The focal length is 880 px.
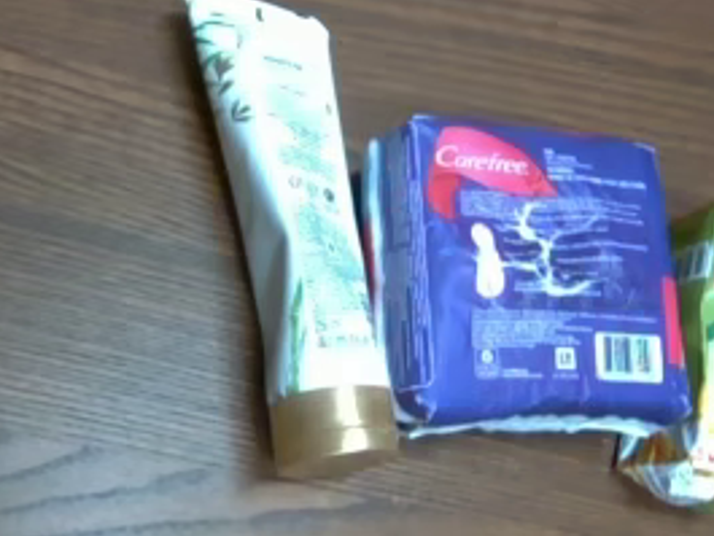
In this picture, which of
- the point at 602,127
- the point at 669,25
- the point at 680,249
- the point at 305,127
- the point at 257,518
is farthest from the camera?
the point at 669,25

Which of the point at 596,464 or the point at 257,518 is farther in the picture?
the point at 596,464

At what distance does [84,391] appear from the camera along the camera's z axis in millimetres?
330

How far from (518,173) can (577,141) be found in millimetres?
37

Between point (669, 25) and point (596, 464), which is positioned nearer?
point (596, 464)

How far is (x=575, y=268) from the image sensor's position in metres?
0.37

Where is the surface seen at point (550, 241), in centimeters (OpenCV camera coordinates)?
(7.6, -1.0, 37.3)

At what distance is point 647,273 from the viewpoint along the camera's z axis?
0.39 meters

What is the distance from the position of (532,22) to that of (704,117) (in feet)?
0.36

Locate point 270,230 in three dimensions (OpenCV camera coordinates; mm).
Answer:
(-35, -14, 347)

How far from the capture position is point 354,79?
17.00 inches

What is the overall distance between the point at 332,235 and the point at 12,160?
135 millimetres

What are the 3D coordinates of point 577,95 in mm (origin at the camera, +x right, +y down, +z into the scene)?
(111, -87, 485)

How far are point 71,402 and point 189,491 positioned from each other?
2.30 inches

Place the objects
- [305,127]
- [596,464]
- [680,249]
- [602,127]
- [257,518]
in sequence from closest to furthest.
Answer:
[257,518]
[305,127]
[596,464]
[680,249]
[602,127]

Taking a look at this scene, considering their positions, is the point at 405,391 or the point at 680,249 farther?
the point at 680,249

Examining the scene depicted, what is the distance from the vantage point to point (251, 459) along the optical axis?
0.35 meters

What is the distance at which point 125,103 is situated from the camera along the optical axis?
0.38 m

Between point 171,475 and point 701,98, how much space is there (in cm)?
36.2

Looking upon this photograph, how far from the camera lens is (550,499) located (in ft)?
1.31

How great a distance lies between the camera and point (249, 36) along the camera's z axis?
381 millimetres

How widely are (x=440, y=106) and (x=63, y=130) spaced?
7.24 inches

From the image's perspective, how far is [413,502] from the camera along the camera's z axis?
1.219 feet
